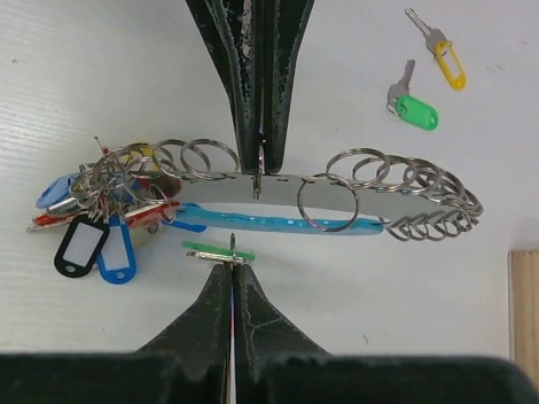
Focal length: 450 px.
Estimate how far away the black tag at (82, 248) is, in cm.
25.5
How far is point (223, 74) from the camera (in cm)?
15.9
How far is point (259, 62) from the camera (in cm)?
12.7
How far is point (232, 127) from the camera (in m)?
0.321
